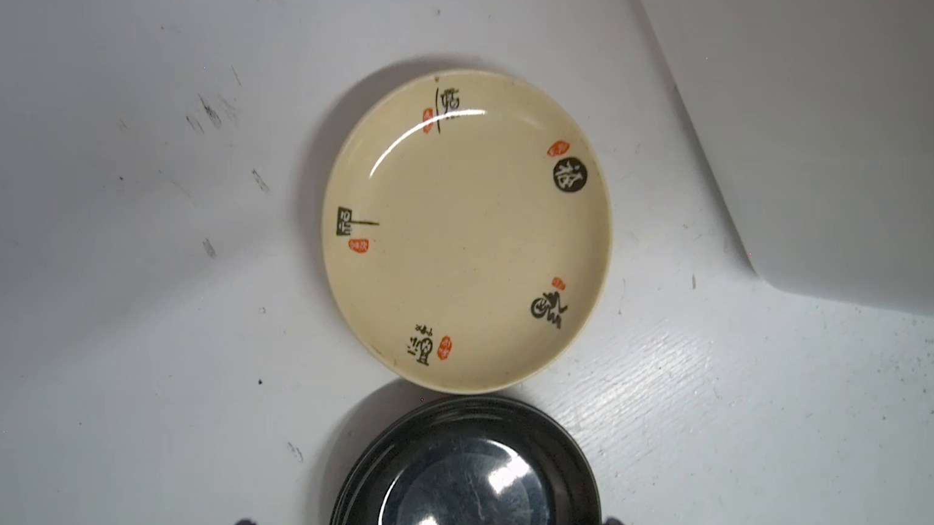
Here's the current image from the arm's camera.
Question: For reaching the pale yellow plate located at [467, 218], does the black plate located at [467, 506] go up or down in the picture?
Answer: up

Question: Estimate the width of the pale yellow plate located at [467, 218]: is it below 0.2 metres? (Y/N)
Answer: Y

